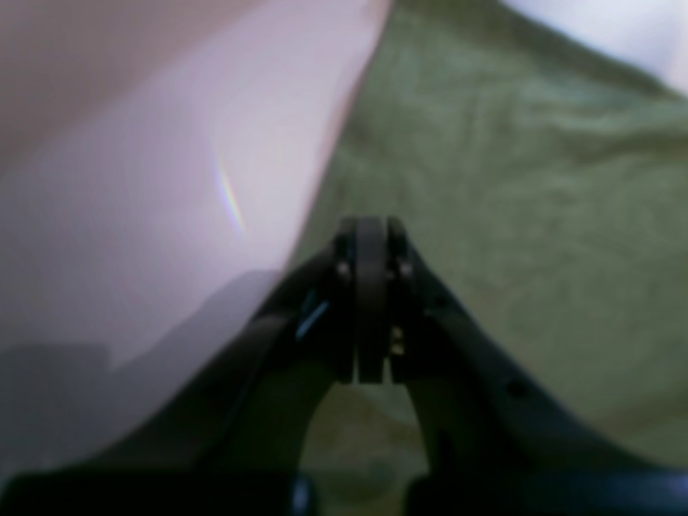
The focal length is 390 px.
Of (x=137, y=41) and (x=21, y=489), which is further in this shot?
(x=137, y=41)

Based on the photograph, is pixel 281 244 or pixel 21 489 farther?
pixel 281 244

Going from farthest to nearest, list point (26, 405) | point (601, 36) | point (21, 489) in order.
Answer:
point (601, 36), point (26, 405), point (21, 489)

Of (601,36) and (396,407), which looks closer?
(396,407)

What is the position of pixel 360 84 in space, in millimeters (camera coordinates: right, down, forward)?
(8, -85, 192)

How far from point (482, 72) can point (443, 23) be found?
0.033m

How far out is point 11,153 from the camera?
17.4cm

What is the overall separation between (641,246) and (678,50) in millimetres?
122

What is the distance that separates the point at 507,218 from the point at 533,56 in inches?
3.57

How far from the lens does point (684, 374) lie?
174 millimetres

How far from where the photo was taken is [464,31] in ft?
0.648

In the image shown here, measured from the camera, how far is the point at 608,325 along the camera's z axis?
0.176 metres

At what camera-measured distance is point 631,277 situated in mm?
181

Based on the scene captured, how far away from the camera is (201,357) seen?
16.5 centimetres

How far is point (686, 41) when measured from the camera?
0.688 feet

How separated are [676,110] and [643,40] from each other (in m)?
0.044

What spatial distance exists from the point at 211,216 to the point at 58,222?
62 millimetres

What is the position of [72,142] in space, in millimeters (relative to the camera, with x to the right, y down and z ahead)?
(-118, -50, 177)

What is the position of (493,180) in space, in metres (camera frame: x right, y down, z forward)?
(0.072, -0.038, 0.184)

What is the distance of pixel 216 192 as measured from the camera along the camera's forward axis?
17.7 cm

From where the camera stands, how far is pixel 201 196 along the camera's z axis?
6.94 inches

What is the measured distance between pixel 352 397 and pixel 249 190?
101 millimetres

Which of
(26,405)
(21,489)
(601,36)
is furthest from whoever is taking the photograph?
(601,36)
